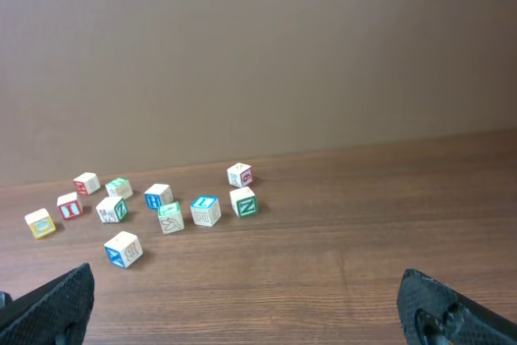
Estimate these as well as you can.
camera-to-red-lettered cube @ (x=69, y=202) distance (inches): 20.4
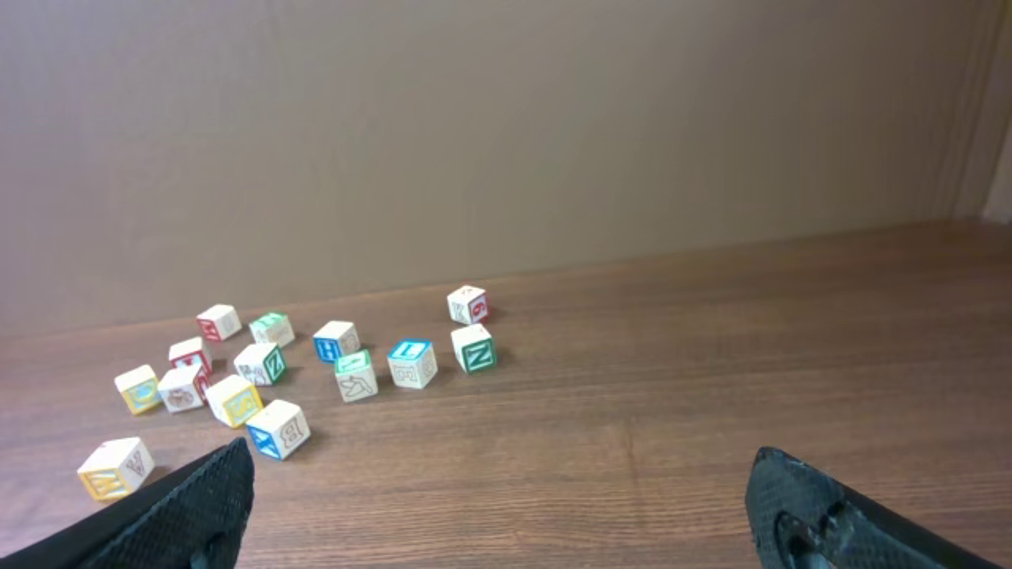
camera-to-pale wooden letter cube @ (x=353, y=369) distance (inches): 17.3
